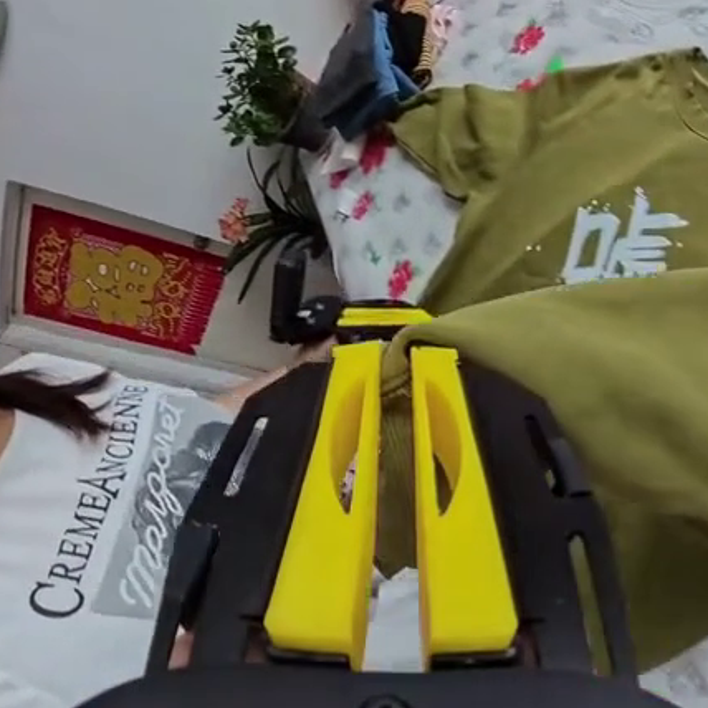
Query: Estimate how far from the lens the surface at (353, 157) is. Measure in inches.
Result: 39.5 in.
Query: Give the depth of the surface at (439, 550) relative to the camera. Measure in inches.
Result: 2.7 in.
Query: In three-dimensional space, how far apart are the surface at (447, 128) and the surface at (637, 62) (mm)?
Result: 339 mm.
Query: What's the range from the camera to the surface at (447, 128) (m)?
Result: 0.701 m.
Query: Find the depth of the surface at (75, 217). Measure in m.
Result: 1.681 m.
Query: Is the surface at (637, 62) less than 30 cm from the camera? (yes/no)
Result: No.
